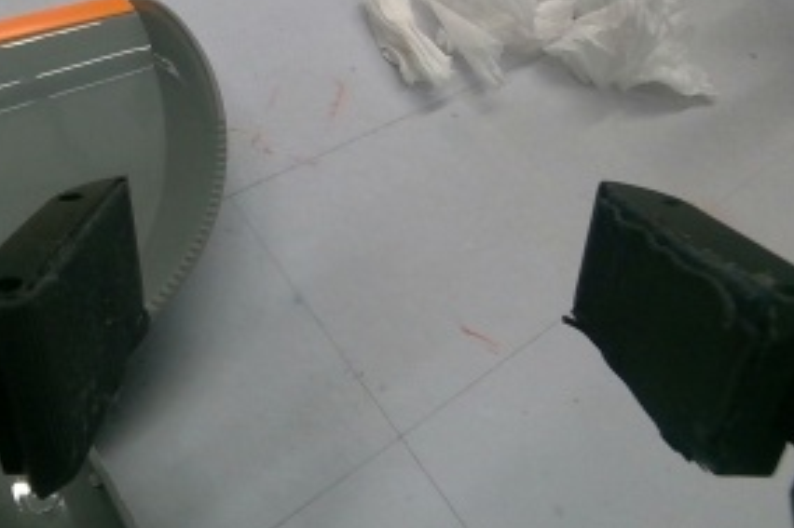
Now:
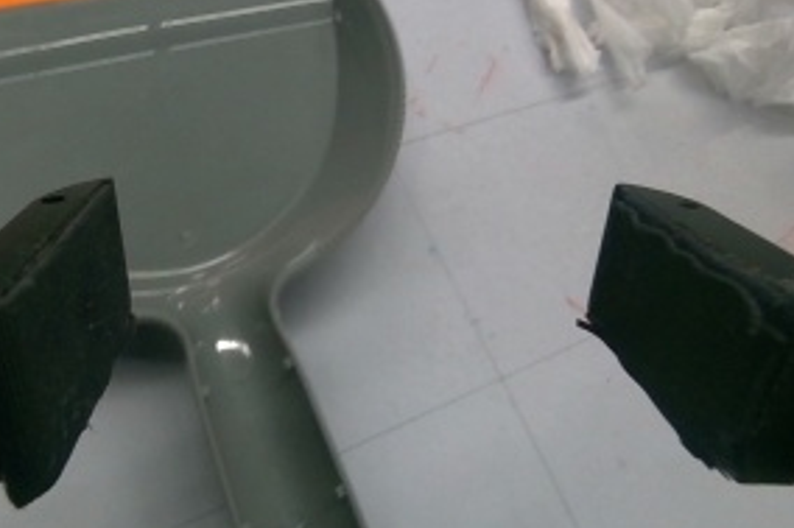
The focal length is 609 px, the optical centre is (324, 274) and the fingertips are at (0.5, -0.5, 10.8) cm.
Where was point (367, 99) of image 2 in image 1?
[196, 143]
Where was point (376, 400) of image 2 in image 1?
[250, 496]
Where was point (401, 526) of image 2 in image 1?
out of view
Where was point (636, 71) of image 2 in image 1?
[492, 71]
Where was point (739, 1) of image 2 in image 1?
out of view
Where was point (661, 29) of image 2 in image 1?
[509, 26]
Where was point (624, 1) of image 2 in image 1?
[466, 3]
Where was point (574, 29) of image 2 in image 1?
[420, 38]
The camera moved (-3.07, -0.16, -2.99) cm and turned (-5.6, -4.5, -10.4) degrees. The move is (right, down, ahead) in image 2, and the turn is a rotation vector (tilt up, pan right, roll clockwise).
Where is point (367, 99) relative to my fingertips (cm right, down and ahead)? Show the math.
Match in image 1: (196, 143)
Lens distortion: small
Corrected for the turn = (196, 143) rotated by (5.6, 4.5, 10.4) degrees = (274, 64)
Disparity in x = 274 - 367 = -93 px
Pixels from centre = 274 - 324 = -50 px
Depth = (focal length · move right - pixels from centre · move ahead) / disparity = (609 · (-3.07) - (-50) · (-2.99)) / (-93) = (-1869.63 - 149.5) / (-93) = -2019.13 / (-93) = 21.7 cm
Right of the camera = (x - centre x) · depth / focal length = (367 - 324) · 21.7 / 609 = 1.5 cm
Down from the camera = (y - centre y) · depth / focal length = (99 - 274) · 21.7 / 609 = -6.2 cm
From the fingertips = (right, down, depth) - fingertips = (1.5, -6.2, 21.7) - (0.5, -0.5, 10.8) = (1.0, -5.7, 10.9) cm
Between the fingers? no
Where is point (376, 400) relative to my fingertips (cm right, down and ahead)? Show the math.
Match in image 1: (250, 496)
Lens distortion: small
Corrected for the turn = (250, 496) rotated by (5.6, 4.5, 10.4) degrees = (267, 417)
Disparity in x = 267 - 376 = -109 px
Pixels from centre = 267 - 324 = -57 px
Depth = (focal length · move right - pixels from centre · move ahead) / disparity = (609 · (-3.07) - (-57) · (-2.99)) / (-109) = (-1869.63 - 170.43) / (-109) = -2040.06 / (-109) = 18.7 cm
Right of the camera = (x - centre x) · depth / focal length = (376 - 324) · 18.7 / 609 = 1.6 cm
Down from the camera = (y - centre y) · depth / focal length = (400 - 274) · 18.7 / 609 = 3.9 cm
From the fingertips = (right, down, depth) - fingertips = (1.6, 3.9, 18.7) - (0.5, -0.5, 10.8) = (1.1, 4.4, 7.9) cm
Between the fingers? no
